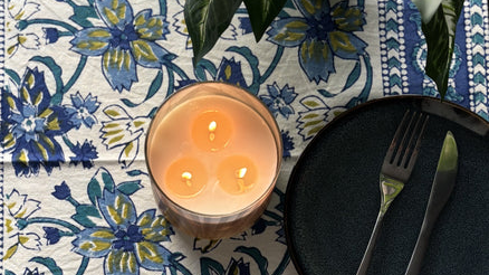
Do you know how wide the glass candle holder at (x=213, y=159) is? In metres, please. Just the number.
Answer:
0.105
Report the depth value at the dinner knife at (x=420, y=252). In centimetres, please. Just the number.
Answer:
108.5
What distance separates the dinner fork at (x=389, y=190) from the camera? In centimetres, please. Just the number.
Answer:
109.6
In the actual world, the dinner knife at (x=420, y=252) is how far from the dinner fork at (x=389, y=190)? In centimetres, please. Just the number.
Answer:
5.6
